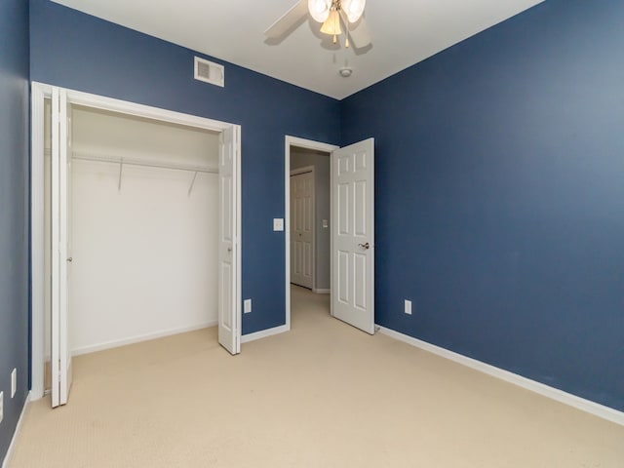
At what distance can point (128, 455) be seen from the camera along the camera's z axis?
1.56 m

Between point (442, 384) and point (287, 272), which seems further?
point (287, 272)

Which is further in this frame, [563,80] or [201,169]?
[201,169]

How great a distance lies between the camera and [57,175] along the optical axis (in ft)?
6.35

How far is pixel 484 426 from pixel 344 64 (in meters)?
3.11

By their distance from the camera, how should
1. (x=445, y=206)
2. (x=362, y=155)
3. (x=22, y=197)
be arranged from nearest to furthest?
(x=22, y=197)
(x=445, y=206)
(x=362, y=155)

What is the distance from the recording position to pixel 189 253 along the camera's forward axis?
340 cm

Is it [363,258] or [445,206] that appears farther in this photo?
[363,258]

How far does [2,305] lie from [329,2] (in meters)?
2.15

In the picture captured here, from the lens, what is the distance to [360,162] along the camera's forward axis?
3328 mm

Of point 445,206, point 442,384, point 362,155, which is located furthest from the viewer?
point 362,155

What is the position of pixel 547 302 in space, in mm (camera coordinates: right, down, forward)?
(1669, 487, 2154)

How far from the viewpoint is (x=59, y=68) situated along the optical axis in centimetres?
217

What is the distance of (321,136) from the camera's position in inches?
144

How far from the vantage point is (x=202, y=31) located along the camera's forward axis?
2.47 meters

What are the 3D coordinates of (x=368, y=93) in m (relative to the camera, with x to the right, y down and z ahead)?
(0.64, -1.60, 3.45)

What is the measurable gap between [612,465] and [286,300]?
262 centimetres

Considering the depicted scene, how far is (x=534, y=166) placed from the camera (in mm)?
2193

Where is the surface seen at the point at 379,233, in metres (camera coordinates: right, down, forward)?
(0.75, -0.01, 3.35)

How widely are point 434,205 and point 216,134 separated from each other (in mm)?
2395

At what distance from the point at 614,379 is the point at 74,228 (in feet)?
13.9

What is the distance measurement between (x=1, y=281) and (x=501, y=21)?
3.57 m

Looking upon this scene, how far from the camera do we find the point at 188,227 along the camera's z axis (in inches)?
133
